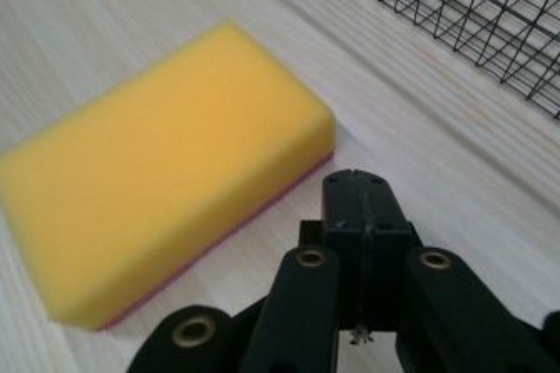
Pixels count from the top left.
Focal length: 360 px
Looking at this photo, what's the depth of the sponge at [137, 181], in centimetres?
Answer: Roughly 12.3 cm.
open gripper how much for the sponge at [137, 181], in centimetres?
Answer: 7.2 cm wide.
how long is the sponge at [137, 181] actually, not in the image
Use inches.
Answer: Best guess, 4.3 in.
